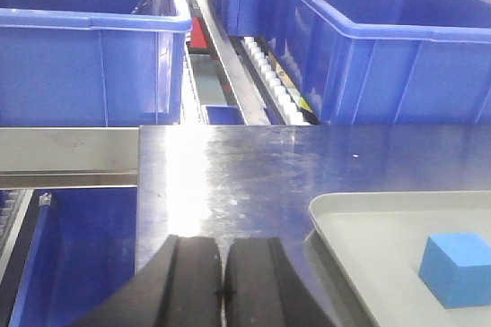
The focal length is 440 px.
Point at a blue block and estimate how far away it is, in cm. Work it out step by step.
Pixel: (462, 271)
Endpoints: (462, 233), (462, 307)
Apparent size = 307 - 233 = 74 px
True size ~ 5.1 cm
Distance from the camera = focal length * true size / apparent size = 440 * 5.1 / 74 = 30.3 cm
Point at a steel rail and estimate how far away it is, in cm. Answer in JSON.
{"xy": [35, 155], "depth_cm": 60.5}
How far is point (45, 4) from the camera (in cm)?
86.3
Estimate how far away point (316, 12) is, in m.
0.674
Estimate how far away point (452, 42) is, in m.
0.585
